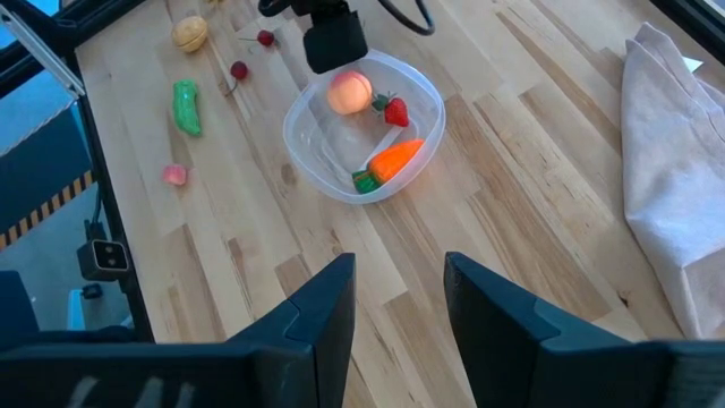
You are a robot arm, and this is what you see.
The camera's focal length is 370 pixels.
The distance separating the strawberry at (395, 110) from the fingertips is 35.8 centimeters.
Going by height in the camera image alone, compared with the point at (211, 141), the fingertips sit lower.
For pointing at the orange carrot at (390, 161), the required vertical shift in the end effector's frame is down.
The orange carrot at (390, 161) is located 31.0 centimeters from the end effector's fingertips.
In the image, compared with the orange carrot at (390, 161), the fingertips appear lower.
